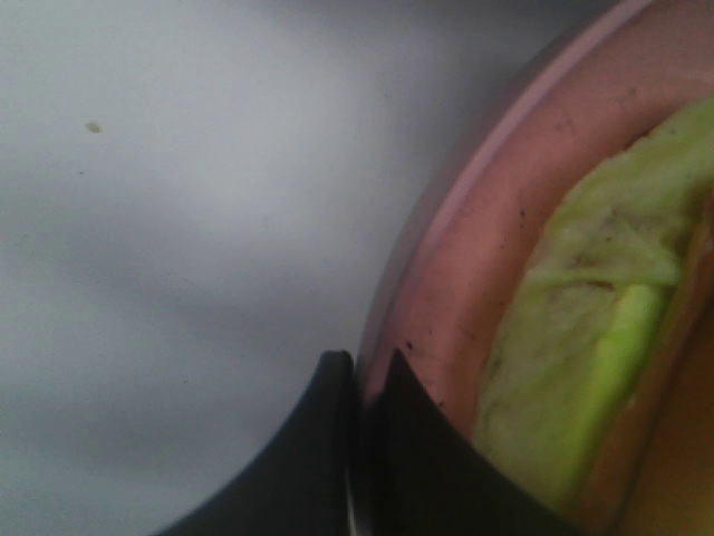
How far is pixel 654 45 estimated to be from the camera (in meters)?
0.12

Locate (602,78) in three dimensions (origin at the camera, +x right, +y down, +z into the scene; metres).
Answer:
(0.051, -0.034, 0.115)

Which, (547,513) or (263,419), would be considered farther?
(263,419)

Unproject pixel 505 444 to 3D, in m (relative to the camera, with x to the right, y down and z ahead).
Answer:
(0.033, 0.045, 0.126)

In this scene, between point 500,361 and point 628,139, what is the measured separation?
57 mm

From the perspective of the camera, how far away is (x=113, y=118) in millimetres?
182

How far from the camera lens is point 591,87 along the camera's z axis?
11.6 centimetres

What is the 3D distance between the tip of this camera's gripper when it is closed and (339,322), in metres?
0.12

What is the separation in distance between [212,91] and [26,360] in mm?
113

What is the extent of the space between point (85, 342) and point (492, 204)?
0.16 metres

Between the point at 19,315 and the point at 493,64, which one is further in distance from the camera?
the point at 493,64

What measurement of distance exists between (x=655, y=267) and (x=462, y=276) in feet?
0.14

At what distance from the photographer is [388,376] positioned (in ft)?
0.33

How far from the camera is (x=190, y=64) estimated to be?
0.608 ft

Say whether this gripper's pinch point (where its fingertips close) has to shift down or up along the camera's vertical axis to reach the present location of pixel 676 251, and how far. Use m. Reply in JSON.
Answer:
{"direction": "up", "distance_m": 0.030}

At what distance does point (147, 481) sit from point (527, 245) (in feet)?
0.60

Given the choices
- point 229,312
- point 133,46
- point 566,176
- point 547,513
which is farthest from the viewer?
point 229,312

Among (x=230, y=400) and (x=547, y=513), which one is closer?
(x=547, y=513)

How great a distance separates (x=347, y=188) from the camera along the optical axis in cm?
21.8

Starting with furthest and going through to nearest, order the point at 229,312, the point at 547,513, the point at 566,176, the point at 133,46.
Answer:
the point at 229,312, the point at 133,46, the point at 566,176, the point at 547,513

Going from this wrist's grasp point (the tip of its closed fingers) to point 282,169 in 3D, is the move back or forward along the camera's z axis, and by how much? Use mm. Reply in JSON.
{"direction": "forward", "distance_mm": 86}

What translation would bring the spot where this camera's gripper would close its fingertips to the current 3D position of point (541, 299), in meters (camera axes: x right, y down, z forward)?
(0.041, -0.019, 0.005)

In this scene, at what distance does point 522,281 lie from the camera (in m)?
0.13

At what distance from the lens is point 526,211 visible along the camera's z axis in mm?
121

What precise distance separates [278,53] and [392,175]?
2.51 inches

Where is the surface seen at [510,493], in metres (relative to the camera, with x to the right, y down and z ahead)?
(0.019, 0.030, 0.068)

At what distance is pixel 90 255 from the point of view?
0.19 metres
